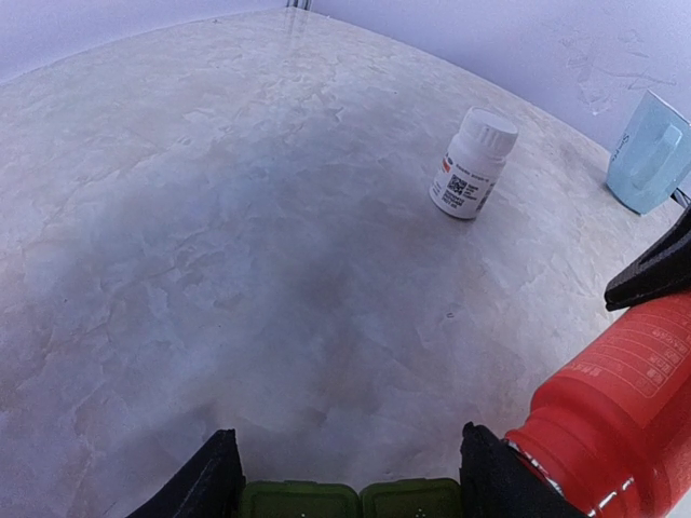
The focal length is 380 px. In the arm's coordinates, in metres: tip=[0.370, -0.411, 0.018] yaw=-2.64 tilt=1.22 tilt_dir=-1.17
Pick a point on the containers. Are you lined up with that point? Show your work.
Containers: at (351, 502)
Going straight down, the gripper lands at: (336, 462)
Offset right in the picture ≈ -0.002 m
Offset up in the picture ≈ -0.016 m
Picture right, in the arm's axes = (cos(yaw), sin(yaw)) = (cos(-2.64), sin(-2.64)) = (-0.877, -0.481)
Picture up, in the arm's axes = (-sin(yaw), cos(yaw)) = (0.481, -0.877)
Move = offset right · picture right + offset up · picture up = -0.002 · (-0.877, -0.481) + (-0.016) · (0.481, -0.877) = (-0.006, 0.015) m
New position = tip + move = (0.370, -0.411) + (-0.006, 0.015) = (0.364, -0.396) m
Distance to move = √((-0.006)² + 0.015²) = 0.016 m
Lined up (within 0.02 m)? 0.016 < 0.02, so yes
